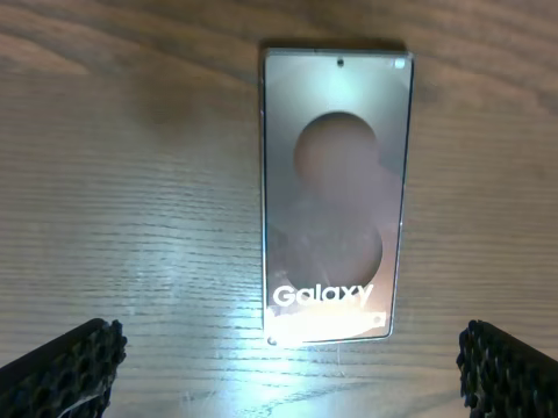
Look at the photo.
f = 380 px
Query: Could you tell me how far apart the spot at (426, 21) and the spot at (185, 351) really are? Use cm. Number only.
Result: 22.5
Query: So how far away from us is the spot at (263, 122) in this picture? Use cm. Number only.
Result: 18.6
Query: How far does the spot at (426, 21) lie from the point of view of this shot? Use cm. Number only.
Result: 19.2
Query: Judging from the image, how far is the spot at (477, 34) from the spot at (263, 122)? Use cm. Number only.
Result: 12.5
Query: Not the pixel distance, the real one: how far is the spot at (193, 393) from the spot at (76, 298)? Use cm. Number only.
Result: 8.9
